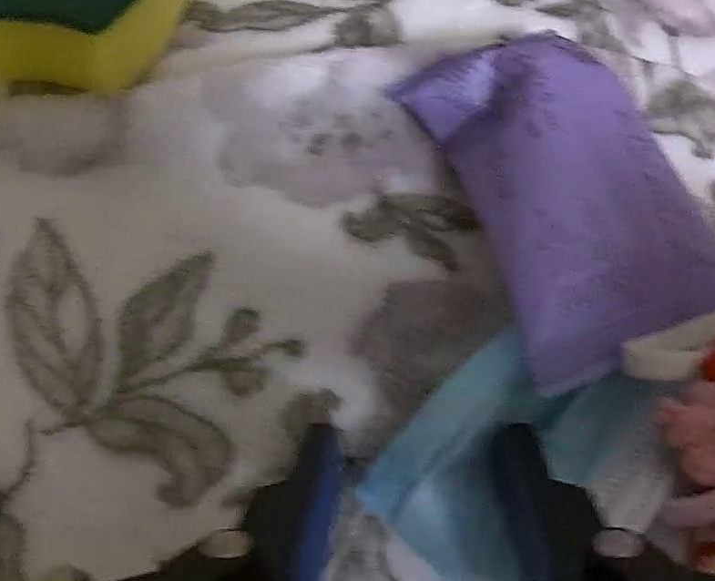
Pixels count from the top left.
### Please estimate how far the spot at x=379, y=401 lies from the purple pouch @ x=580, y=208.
2.5 inches

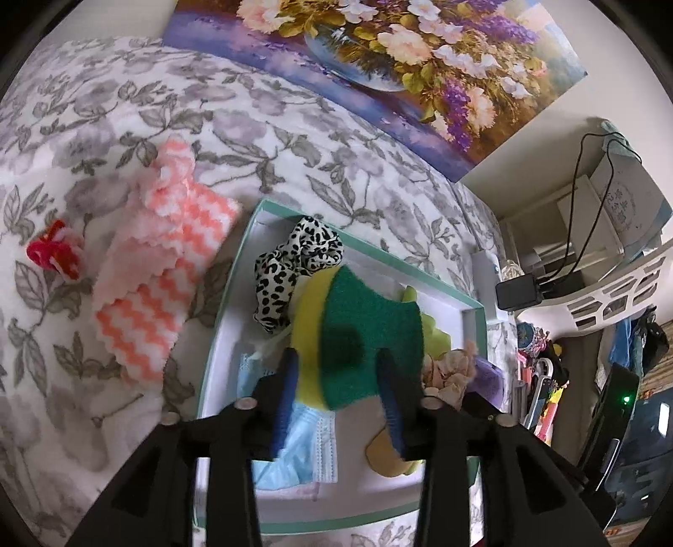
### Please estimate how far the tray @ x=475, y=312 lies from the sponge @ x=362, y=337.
9.5 inches

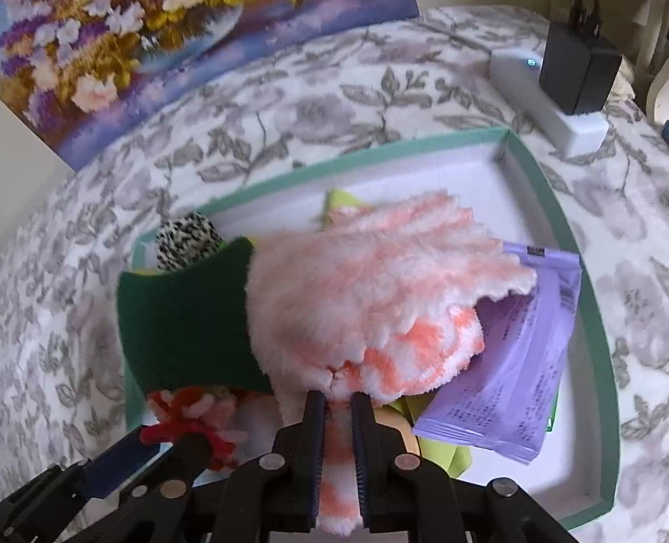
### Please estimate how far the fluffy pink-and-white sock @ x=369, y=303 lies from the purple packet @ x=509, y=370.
2.4 inches

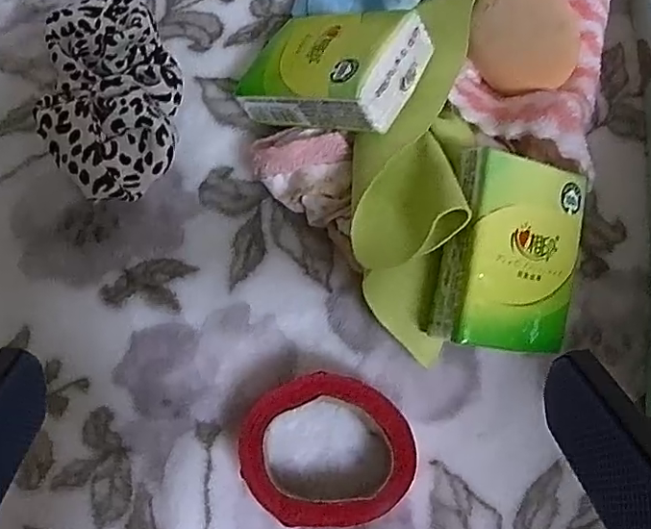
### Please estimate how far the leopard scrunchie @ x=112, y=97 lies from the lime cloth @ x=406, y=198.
4.5 inches

